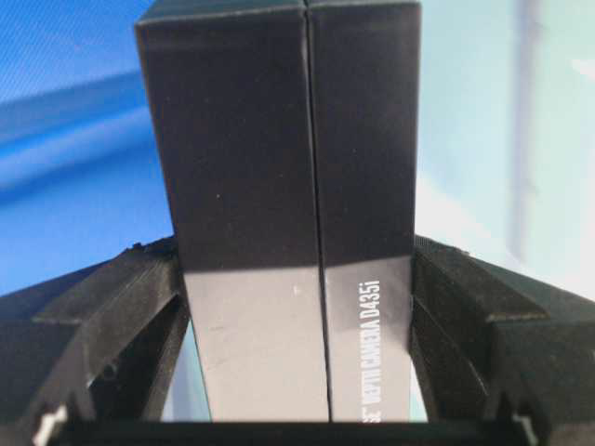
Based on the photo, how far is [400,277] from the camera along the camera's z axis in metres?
0.128

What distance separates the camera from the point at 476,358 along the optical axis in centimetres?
10.0

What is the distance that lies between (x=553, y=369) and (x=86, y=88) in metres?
0.215

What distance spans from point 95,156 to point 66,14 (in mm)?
61

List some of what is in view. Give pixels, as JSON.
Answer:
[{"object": "box", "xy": [280, 213]}]

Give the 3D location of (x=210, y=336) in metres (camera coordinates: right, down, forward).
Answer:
(-0.017, 0.026, 0.131)

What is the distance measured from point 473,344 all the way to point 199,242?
5.5 centimetres

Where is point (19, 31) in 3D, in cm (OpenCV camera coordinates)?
(-10.4, -7.3, 22.9)

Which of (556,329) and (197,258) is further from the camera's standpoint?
(197,258)

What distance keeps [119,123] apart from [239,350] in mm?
154

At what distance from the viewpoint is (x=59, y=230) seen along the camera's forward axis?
0.891 ft

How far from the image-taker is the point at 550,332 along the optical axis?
0.090 meters

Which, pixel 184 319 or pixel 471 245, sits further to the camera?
pixel 471 245

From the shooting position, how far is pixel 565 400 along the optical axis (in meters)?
0.087

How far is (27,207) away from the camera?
0.866 ft

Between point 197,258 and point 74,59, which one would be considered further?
point 74,59

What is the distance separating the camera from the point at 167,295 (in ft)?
0.443

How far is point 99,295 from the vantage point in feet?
0.355
